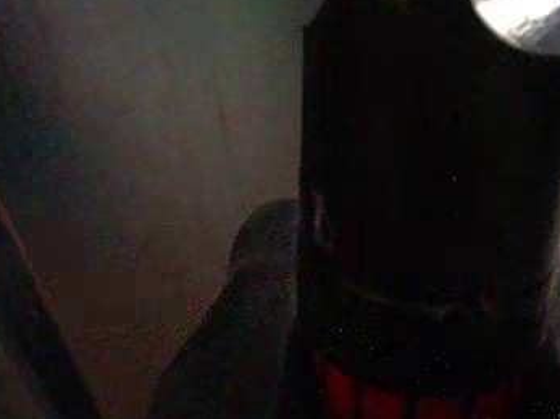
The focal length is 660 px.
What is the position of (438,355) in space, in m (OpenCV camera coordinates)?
(0.014, 0.013, 0.056)

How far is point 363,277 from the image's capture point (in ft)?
0.183

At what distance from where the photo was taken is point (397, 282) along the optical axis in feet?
0.178

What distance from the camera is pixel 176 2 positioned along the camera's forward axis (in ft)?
1.245

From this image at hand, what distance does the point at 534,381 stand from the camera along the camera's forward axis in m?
0.061

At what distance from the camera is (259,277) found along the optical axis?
2.93 inches

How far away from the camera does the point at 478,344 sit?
56mm

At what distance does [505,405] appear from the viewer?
0.061m

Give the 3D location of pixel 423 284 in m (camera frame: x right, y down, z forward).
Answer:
(0.012, 0.006, 0.054)

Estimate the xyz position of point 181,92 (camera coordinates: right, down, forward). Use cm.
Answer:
(-5.9, -7.1, 40.1)

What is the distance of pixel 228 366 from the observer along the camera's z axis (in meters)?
0.062

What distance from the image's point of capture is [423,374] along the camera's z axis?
2.24 inches
